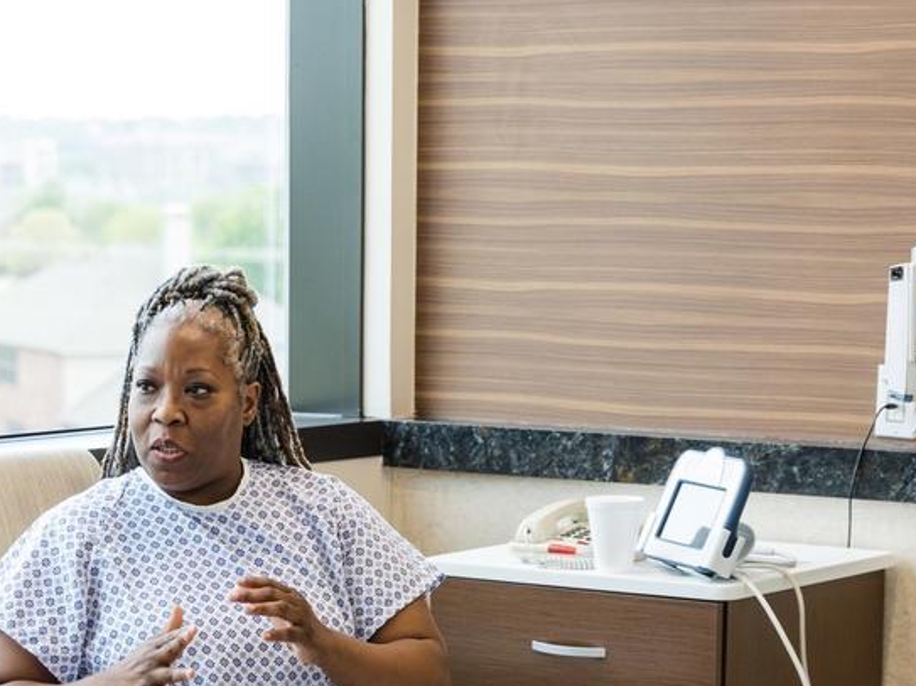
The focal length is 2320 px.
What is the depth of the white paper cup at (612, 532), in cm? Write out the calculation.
Endpoints: (616, 493), (616, 572)
Actual span: about 12.1 cm
Span in pixels = 572 - 493 = 79 px
Depth = focal length * actual span / span in pixels = 2320 * 12.1 / 79 = 355.3 cm
